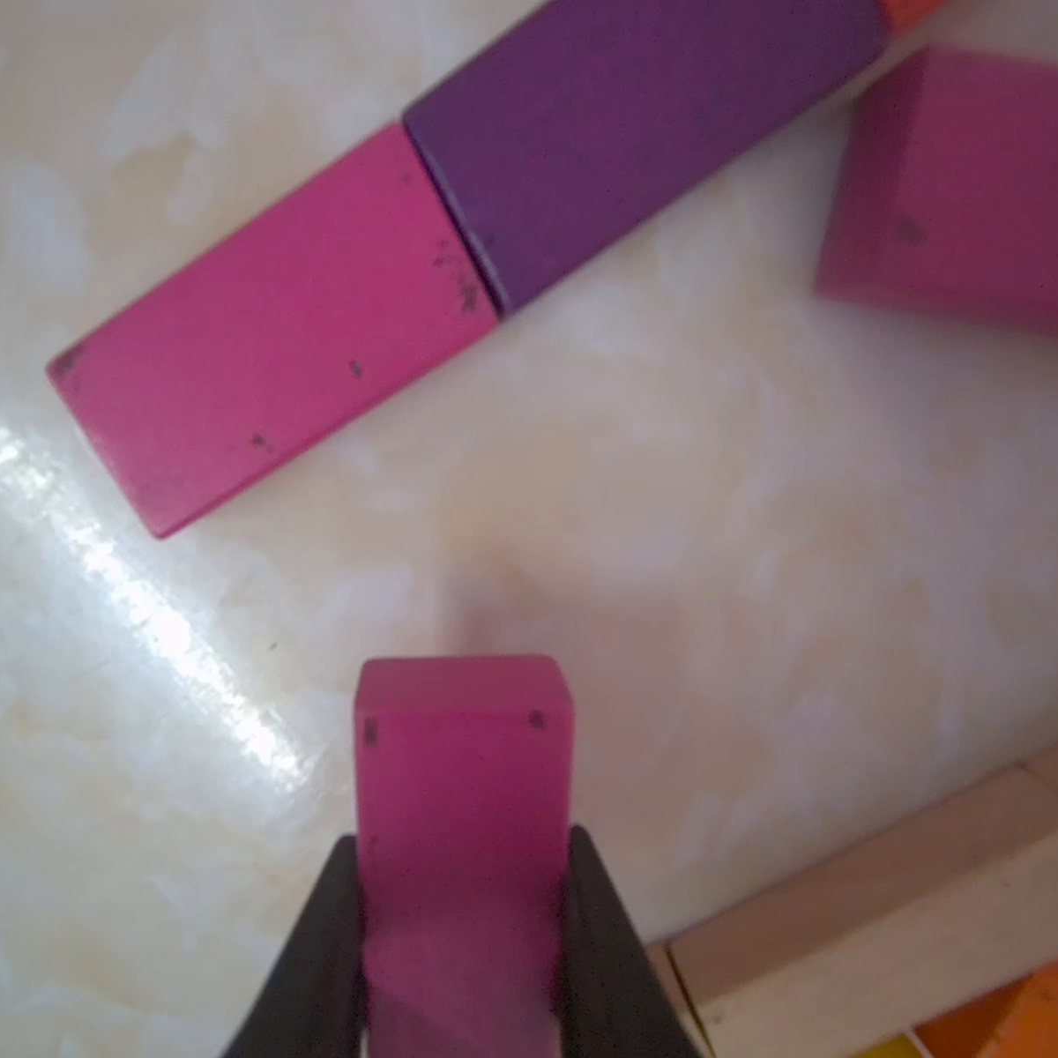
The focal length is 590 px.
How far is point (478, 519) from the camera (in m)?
0.10
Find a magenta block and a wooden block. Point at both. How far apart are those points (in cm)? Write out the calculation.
Magenta block: at (464, 725), depth ≈ 7.6 cm
Wooden block: at (335, 299), depth ≈ 8.4 cm
Offset across the image ≈ 5.7 cm
Depth offset = 8.4 - 7.6 = 0.8 cm
Total distance = √(offset across the image² + depth offset²) = √(5.7² + 0.8²) = 5.8 cm
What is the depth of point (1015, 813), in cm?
10.8
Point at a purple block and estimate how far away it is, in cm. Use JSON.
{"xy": [617, 97], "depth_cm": 8.0}
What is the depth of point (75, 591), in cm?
10.8
